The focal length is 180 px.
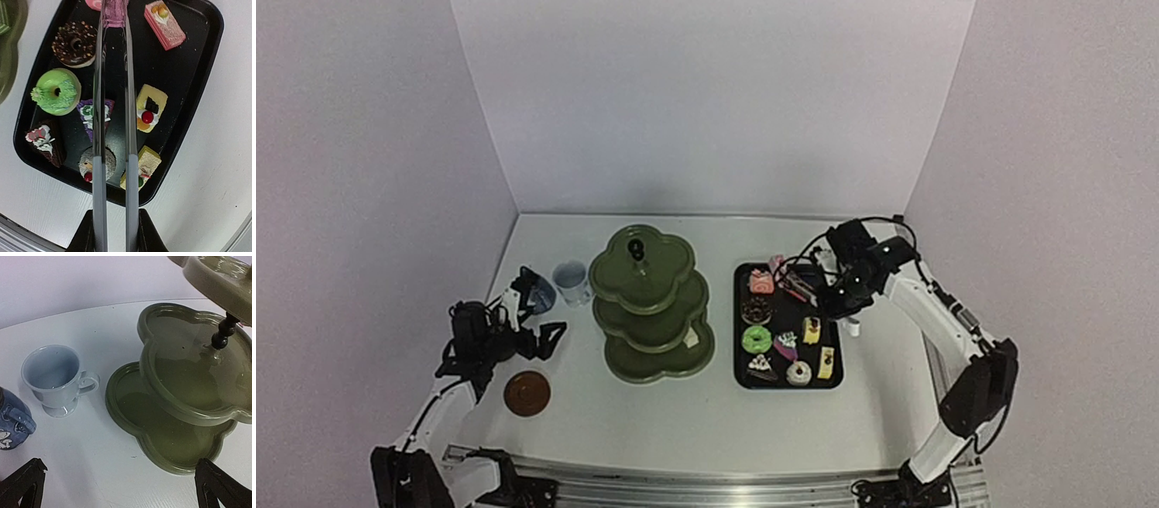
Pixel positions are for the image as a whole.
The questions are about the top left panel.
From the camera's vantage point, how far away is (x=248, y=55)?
0.787ft

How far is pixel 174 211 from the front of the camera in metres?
0.285

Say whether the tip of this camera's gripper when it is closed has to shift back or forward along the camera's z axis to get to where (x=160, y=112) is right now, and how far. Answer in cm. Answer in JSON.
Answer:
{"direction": "forward", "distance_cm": 11.9}

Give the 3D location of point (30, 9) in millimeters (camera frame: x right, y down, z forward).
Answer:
(-166, -206, 241)

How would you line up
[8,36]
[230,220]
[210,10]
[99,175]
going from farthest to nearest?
1. [230,220]
2. [8,36]
3. [210,10]
4. [99,175]

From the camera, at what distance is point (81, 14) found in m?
0.241

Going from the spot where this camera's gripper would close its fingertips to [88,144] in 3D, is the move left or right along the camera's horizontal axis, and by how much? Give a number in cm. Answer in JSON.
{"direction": "left", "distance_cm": 5.2}

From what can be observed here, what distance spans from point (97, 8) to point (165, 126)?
207mm

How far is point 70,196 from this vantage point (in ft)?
0.944

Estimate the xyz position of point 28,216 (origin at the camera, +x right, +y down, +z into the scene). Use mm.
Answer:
(-199, 189, 302)

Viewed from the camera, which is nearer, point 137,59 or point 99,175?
point 99,175

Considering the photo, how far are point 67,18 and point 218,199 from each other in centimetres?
39.8

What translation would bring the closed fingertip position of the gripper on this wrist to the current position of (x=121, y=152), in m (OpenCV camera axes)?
(-0.002, -0.012, 0.177)

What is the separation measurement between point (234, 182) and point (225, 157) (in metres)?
0.058

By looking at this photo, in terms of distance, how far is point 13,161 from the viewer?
283mm

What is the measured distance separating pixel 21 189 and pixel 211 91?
375 mm

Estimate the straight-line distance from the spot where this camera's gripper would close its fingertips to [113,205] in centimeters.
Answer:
21.3

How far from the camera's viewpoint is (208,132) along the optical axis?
0.860 ft

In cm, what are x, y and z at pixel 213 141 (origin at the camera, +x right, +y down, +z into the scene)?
(13.9, 2.4, 26.4)

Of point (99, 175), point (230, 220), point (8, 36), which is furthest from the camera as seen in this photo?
point (230, 220)

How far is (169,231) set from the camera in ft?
0.959

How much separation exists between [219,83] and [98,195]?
0.840 ft

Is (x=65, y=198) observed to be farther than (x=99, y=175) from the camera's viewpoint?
Yes

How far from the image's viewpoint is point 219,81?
25.0cm

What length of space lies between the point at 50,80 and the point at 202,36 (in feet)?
0.770

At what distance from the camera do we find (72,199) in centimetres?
28.9

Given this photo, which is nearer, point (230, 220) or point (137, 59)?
point (137, 59)
